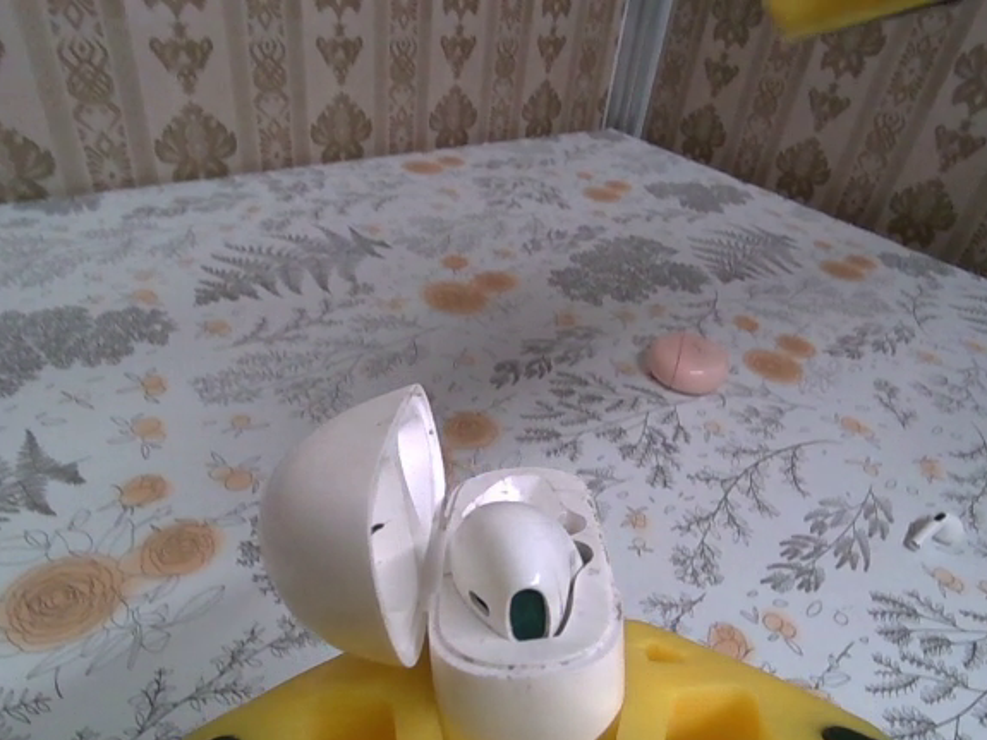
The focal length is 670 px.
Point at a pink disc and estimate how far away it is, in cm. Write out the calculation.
Location: (684, 361)
Endpoints: (648, 343), (724, 382)
Size in pixels = sqrt((724 - 648)^2 + (382 - 343)^2) = 85 px
Real size: about 5.2 cm
Depth = focal length * real size / size in pixels = 670 * 5.2 / 85 = 41.0 cm
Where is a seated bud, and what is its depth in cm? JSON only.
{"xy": [508, 569], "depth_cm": 6.5}
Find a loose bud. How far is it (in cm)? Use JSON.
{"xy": [936, 531], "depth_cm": 33.1}
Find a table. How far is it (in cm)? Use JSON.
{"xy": [222, 258], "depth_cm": 46.3}
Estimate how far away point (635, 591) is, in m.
0.28
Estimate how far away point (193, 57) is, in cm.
52.8
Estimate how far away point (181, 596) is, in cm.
25.0
